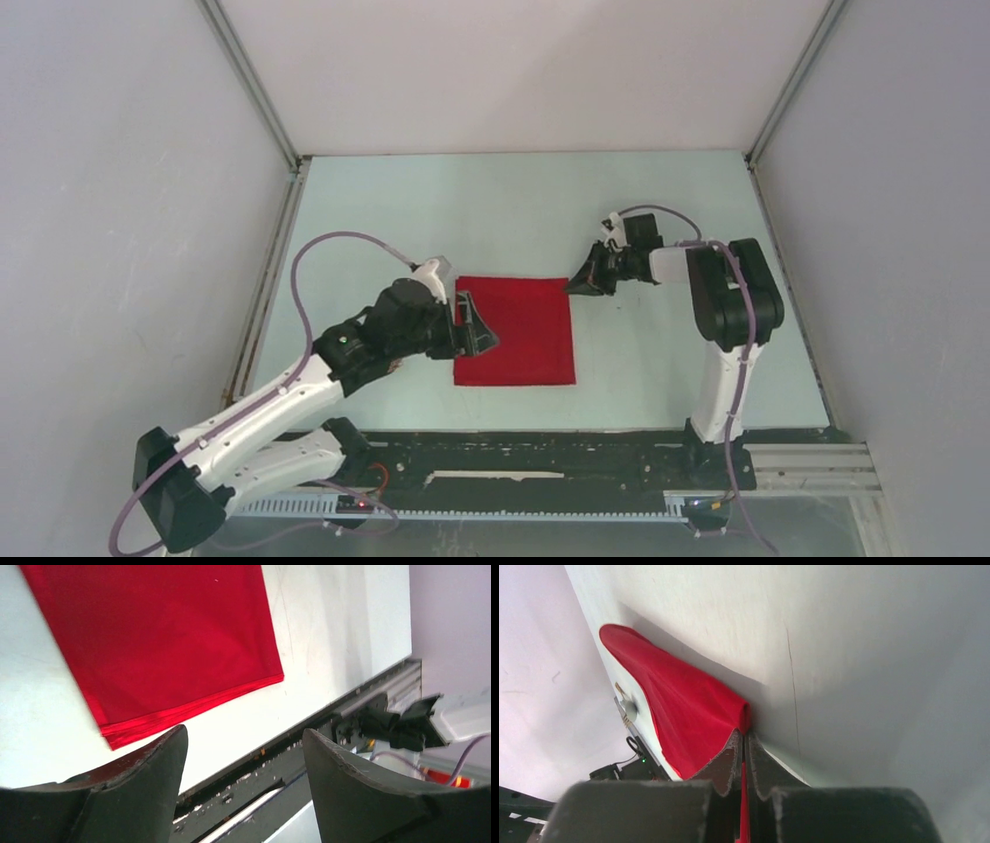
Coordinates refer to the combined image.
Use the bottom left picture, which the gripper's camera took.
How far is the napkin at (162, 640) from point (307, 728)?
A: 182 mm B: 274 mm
B
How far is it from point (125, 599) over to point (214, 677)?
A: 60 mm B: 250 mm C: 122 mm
C
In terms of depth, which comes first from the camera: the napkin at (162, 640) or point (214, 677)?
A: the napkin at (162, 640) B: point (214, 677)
A
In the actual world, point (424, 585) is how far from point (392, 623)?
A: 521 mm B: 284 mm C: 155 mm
C
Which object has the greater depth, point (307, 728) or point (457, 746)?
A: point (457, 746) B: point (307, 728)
A
